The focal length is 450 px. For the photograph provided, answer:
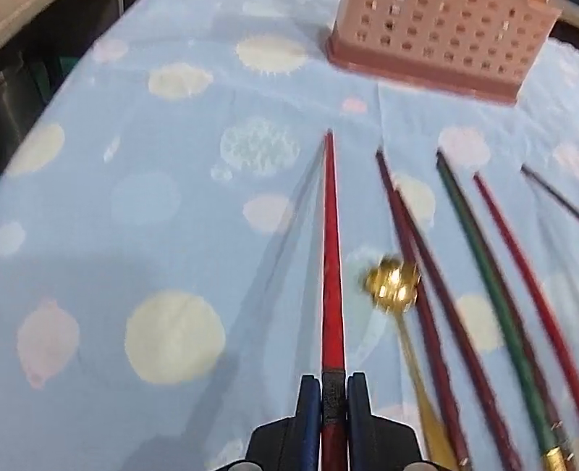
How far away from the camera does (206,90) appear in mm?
307

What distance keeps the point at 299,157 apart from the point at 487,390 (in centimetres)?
17.4

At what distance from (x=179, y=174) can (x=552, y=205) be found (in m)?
0.25

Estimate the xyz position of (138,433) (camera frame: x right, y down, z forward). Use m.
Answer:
(-0.064, 0.080, 0.165)

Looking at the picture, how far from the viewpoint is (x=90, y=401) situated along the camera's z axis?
0.559 feet

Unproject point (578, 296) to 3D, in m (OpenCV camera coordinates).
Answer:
(0.179, 0.035, 0.233)

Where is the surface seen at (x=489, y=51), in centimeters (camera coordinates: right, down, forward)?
(16.7, -16.3, 33.3)

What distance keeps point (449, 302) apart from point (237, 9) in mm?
347

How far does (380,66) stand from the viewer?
349mm

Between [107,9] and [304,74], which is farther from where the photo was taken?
[107,9]

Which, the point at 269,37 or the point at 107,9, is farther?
the point at 107,9

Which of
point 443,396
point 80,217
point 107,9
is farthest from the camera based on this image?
point 107,9

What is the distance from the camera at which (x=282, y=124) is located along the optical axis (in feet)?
0.96

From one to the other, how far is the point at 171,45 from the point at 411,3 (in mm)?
197

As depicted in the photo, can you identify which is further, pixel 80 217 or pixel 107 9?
pixel 107 9

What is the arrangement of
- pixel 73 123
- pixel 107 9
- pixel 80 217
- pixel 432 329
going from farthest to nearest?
pixel 107 9 → pixel 73 123 → pixel 80 217 → pixel 432 329

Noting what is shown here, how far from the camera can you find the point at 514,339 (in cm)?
20.8

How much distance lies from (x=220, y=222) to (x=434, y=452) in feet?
0.52

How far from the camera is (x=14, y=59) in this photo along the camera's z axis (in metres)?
0.49

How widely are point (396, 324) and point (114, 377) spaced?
0.445ft

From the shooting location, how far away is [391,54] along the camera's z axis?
0.34m

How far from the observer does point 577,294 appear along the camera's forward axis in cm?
23.4

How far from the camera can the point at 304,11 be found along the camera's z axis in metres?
0.42
